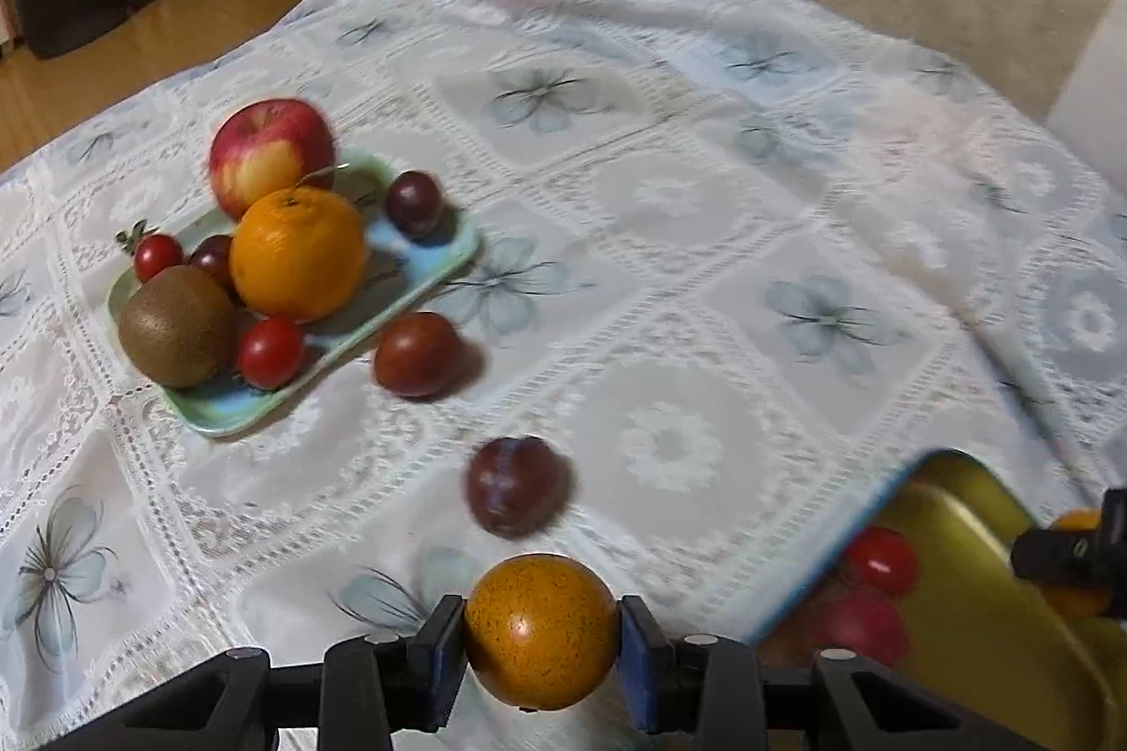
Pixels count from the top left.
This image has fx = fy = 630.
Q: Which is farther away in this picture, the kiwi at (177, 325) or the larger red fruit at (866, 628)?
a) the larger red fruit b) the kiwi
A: b)
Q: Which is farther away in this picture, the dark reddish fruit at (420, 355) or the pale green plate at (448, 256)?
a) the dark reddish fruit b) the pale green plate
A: b)
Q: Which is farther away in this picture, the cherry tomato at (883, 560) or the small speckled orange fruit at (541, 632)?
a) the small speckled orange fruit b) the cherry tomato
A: b)
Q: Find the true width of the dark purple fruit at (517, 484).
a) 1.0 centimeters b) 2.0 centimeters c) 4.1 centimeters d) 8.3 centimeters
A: c)
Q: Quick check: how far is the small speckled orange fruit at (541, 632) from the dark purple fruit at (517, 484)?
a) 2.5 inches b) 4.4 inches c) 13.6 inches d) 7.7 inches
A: b)
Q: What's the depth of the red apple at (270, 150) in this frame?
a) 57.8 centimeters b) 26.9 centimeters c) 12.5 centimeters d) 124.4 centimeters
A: b)
